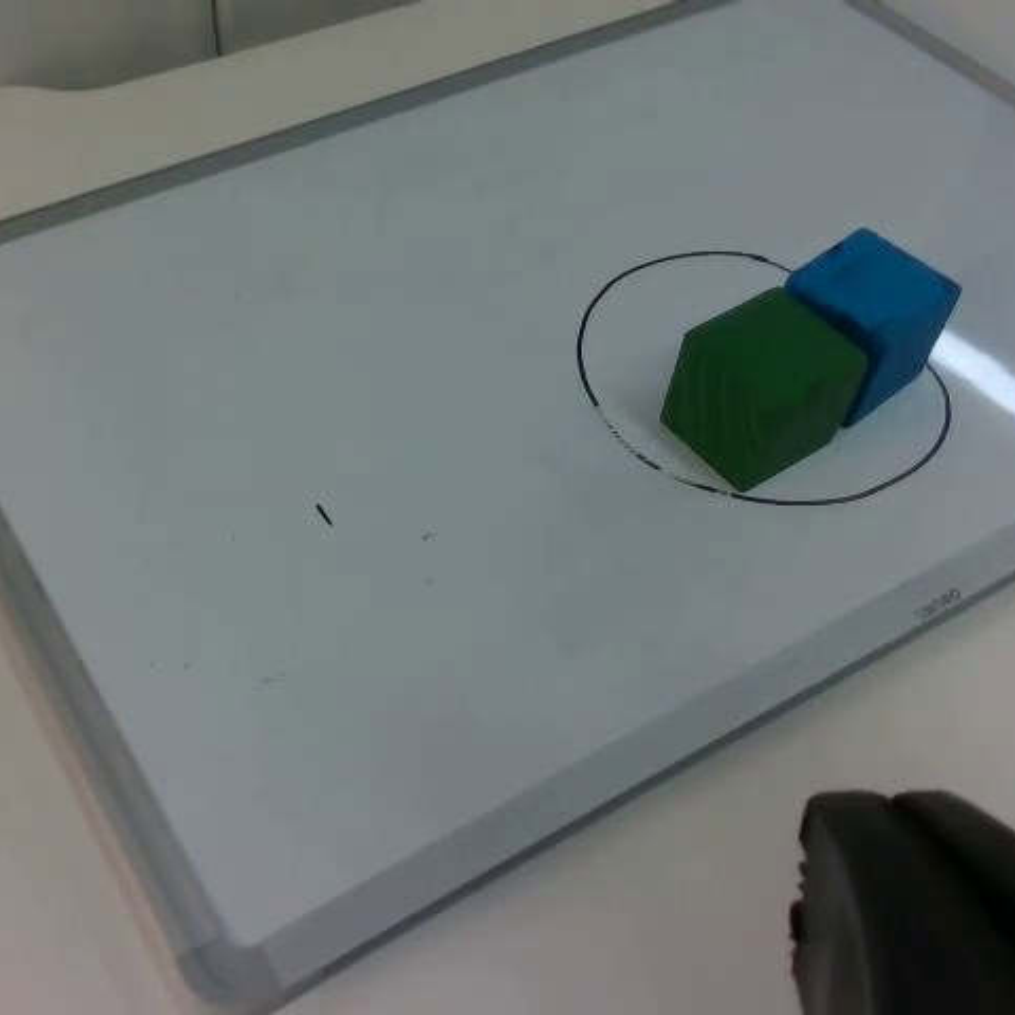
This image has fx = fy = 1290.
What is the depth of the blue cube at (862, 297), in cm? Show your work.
True span: about 6.5 cm
Opposite edges: (829, 247), (915, 376)
Span in pixels = sqrt((915 - 829)^2 + (376 - 247)^2) = 155 px
Depth = focal length * true span / span in pixels = 1290 * 6.5 / 155 = 54.1 cm
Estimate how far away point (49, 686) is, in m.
0.45
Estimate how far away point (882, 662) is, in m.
0.47
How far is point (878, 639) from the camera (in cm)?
46.9
